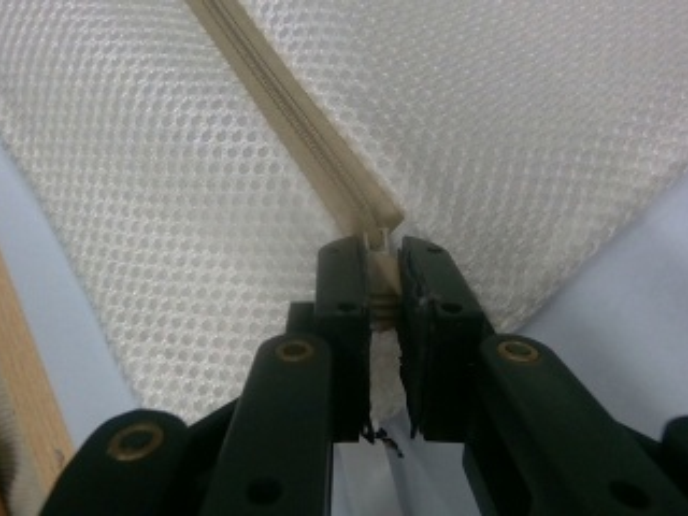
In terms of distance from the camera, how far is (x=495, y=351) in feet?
0.232

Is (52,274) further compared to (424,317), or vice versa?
(52,274)

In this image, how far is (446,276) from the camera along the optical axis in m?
0.085

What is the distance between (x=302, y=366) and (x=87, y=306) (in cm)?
8.2

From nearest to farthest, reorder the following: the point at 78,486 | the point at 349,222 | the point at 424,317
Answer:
the point at 78,486, the point at 424,317, the point at 349,222

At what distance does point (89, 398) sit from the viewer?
0.379 ft

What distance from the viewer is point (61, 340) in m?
0.122

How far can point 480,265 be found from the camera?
11.5 centimetres

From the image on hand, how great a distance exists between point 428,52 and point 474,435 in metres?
0.109

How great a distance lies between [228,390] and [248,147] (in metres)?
0.060

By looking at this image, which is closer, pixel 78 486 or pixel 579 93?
pixel 78 486

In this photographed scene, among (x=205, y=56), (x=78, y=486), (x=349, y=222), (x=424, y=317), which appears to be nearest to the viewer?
(x=78, y=486)

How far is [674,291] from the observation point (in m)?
0.132

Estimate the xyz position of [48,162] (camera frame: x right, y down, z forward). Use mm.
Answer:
(-85, -28, 132)

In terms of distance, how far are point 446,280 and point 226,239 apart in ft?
0.188

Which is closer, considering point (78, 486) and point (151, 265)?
point (78, 486)

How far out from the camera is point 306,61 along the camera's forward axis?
131 millimetres

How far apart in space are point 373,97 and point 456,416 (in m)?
0.087

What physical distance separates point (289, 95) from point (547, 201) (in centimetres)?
7.3

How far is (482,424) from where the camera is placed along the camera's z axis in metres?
0.071

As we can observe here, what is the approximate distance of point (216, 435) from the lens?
0.213 feet

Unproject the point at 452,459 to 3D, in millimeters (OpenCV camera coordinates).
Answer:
(23, 42, 98)

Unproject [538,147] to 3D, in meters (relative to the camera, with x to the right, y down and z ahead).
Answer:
(0.051, -0.029, 0.123)
